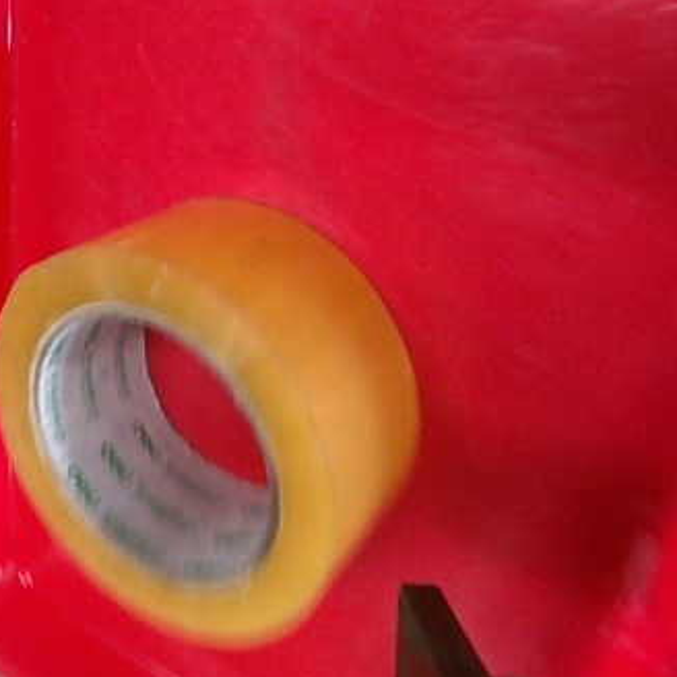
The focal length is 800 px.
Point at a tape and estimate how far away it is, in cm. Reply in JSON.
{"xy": [259, 411], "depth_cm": 17.6}
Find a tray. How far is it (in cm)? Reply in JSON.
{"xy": [547, 124], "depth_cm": 16.6}
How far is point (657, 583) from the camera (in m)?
0.183
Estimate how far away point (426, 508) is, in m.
0.216
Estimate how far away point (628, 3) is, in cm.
15.0
